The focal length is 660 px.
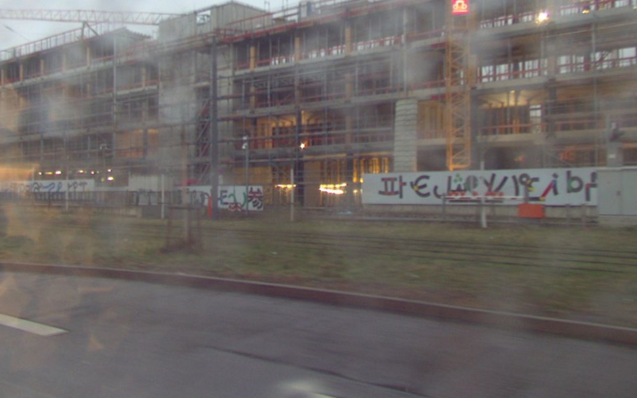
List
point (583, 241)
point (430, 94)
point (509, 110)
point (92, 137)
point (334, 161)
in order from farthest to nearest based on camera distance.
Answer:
point (92, 137), point (334, 161), point (430, 94), point (509, 110), point (583, 241)

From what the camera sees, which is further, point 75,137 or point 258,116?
point 75,137

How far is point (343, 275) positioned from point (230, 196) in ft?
153

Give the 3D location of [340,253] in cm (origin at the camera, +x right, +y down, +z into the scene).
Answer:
(52, 127, 1632)

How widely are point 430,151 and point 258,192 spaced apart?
14.3 meters

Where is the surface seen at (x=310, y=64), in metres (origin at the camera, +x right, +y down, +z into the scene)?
(-0.74, -11.35, 56.95)

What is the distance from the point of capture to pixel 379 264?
45.7ft

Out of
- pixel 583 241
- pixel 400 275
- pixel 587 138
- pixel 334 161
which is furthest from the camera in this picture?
pixel 334 161

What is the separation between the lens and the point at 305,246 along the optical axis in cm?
1877

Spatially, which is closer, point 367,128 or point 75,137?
point 367,128

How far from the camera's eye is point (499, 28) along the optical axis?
47.2m

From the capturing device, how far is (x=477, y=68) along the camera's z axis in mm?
48467

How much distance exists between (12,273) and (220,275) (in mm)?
3709

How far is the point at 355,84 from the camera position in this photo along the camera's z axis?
5300 cm

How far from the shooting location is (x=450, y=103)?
4523cm

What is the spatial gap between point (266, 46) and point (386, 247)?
48282 mm

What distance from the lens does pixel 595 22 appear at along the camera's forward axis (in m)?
43.3

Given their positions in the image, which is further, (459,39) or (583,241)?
(459,39)

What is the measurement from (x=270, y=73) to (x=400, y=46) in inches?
497

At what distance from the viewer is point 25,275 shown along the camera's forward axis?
10.6 meters

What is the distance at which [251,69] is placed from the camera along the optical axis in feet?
201

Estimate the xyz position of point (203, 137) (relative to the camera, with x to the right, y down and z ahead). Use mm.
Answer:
(-12562, -6516, 71121)

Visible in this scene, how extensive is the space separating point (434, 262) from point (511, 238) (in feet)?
27.3
